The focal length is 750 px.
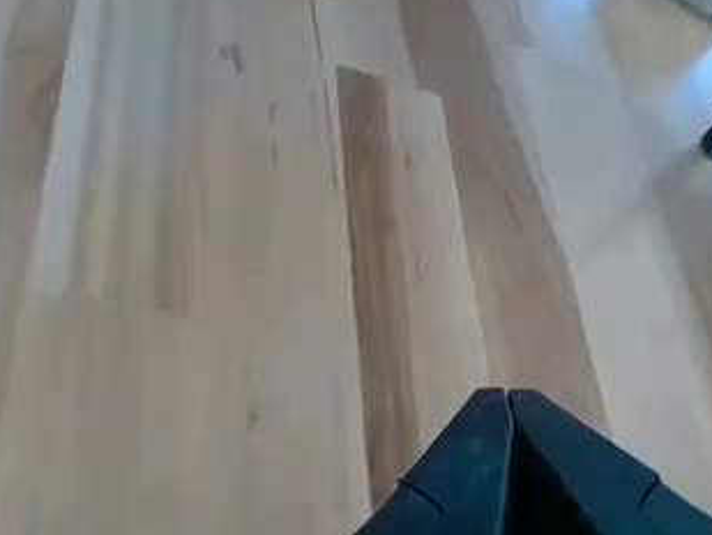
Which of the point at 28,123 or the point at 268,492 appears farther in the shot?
the point at 28,123

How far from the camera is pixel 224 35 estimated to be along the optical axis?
268mm

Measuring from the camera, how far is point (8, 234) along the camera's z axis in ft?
0.649

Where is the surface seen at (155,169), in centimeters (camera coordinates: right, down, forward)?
(-5.7, -2.8, 22.6)

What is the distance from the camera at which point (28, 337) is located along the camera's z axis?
0.185 meters

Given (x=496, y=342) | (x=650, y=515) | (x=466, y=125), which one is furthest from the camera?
(x=466, y=125)

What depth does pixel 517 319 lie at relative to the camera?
24.9 cm

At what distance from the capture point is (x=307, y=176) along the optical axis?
9.72 inches

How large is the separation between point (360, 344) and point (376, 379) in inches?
0.45

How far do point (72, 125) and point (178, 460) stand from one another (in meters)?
0.102

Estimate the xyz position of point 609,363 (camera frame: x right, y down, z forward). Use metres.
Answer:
(0.089, 0.033, 0.253)

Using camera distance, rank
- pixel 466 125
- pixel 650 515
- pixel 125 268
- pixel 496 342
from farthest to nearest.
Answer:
pixel 466 125
pixel 496 342
pixel 125 268
pixel 650 515

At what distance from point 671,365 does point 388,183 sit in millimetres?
124

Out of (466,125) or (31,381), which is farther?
(466,125)

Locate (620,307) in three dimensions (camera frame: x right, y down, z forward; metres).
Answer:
(0.100, 0.015, 0.271)

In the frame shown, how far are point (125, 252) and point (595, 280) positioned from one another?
0.166 m

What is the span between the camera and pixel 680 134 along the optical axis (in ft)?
1.170

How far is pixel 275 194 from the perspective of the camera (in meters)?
0.238

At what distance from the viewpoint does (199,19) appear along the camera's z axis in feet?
0.879

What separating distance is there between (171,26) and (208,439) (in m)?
0.144

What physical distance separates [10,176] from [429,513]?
0.576 feet

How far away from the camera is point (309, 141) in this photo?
256mm

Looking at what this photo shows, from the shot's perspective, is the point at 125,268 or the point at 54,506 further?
the point at 125,268
